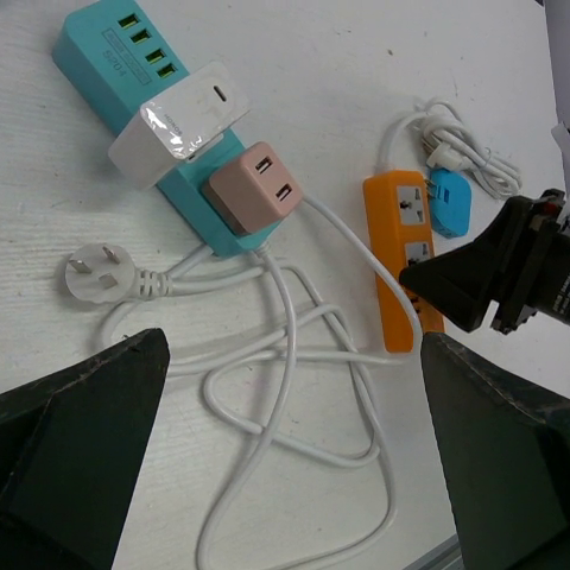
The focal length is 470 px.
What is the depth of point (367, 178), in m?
0.409
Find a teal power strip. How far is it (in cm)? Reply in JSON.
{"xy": [111, 52], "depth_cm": 25.1}
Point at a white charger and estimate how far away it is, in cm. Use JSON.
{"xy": [182, 119], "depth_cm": 21.1}
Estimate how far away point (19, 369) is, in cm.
24.0
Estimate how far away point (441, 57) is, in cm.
51.2
